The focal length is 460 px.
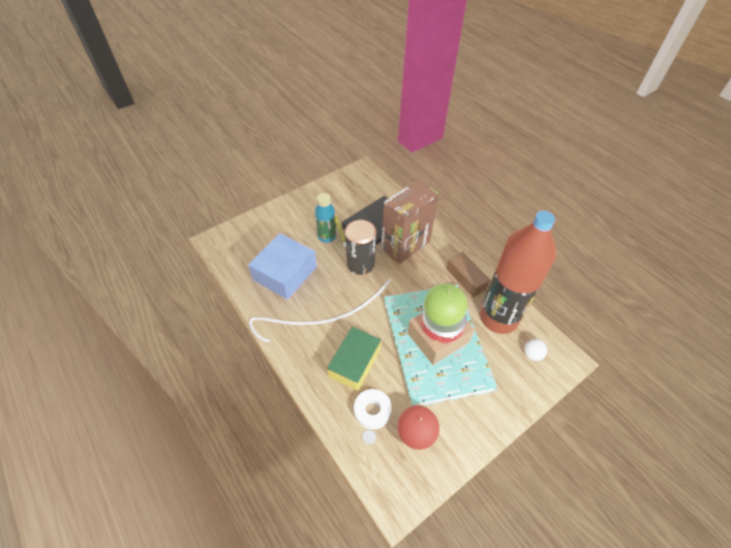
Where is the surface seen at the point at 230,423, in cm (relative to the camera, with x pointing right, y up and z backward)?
(-44.4, -49.4, -152.1)

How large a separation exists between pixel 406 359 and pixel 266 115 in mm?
2037

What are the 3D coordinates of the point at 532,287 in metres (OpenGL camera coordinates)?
(0.305, -0.024, -0.831)

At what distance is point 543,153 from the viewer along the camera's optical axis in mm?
2371

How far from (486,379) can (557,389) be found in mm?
143

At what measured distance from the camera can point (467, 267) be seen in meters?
1.02

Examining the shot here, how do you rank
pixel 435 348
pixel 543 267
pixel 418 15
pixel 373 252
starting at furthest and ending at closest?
pixel 418 15 > pixel 373 252 > pixel 435 348 > pixel 543 267

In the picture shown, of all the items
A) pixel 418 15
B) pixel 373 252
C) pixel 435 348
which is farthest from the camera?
pixel 418 15

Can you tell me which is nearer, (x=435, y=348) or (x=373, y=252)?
(x=435, y=348)

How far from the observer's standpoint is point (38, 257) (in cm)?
86.0

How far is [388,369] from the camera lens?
0.92 metres

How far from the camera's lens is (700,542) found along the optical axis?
1323 millimetres

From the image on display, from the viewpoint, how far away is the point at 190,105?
2592mm

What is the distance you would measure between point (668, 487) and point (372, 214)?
4.129ft

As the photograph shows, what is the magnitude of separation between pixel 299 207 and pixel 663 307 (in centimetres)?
152.7

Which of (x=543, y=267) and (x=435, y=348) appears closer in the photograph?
(x=543, y=267)

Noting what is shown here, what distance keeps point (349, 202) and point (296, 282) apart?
29.6 centimetres

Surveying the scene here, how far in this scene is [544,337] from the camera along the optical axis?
0.96 m

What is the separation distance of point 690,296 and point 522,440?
0.99m

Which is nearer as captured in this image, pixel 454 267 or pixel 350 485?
pixel 350 485

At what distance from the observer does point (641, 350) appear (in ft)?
5.55

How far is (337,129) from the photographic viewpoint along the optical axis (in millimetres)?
2474

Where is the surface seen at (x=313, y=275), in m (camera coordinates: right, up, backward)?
(-0.120, -0.003, -1.057)
